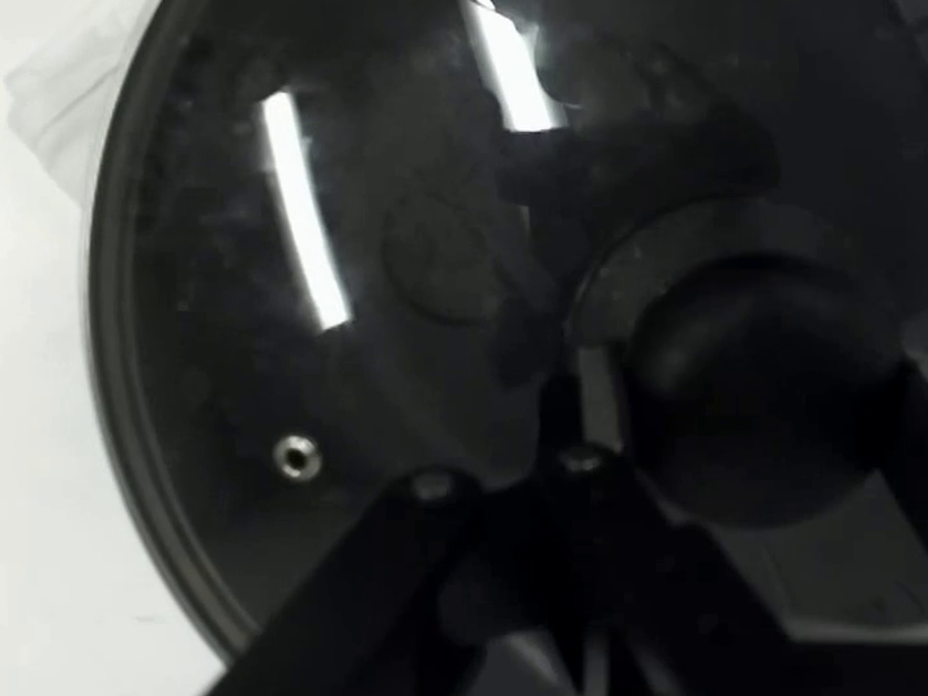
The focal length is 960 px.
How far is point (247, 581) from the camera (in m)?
0.215
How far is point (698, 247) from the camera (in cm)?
16.5
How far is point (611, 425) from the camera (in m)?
0.139
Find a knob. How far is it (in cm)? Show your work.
Pixel: (769, 392)
Edges: (761, 259), (761, 528)
Apparent size = 528 - 259 = 269 px
True size ≈ 4.5 cm
Depth = focal length · true size / apparent size = 960 · 4.5 / 269 = 16.1 cm
